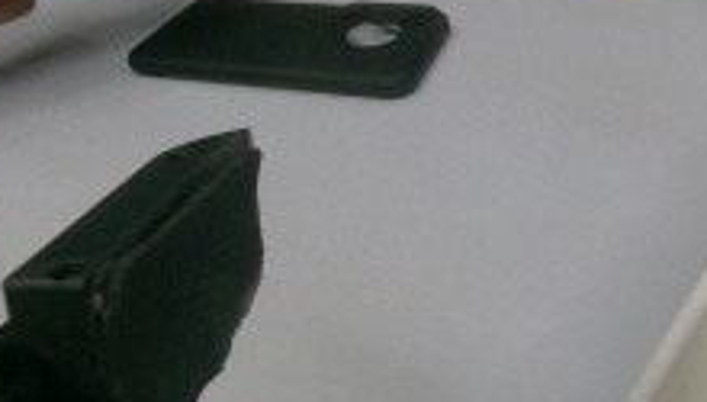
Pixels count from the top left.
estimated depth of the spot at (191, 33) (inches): 15.8
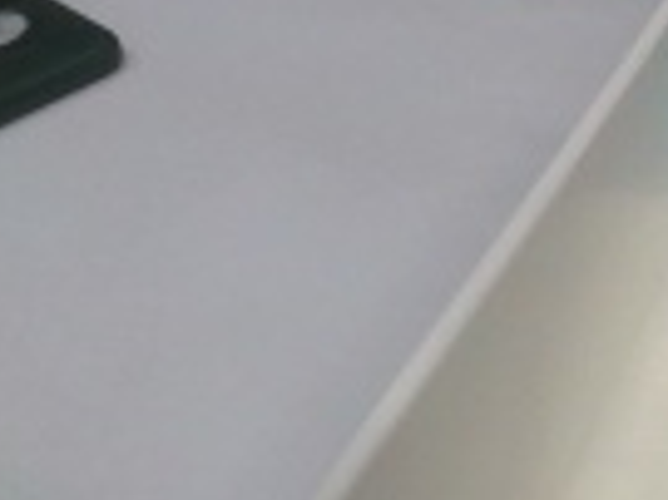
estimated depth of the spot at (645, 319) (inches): 10.0
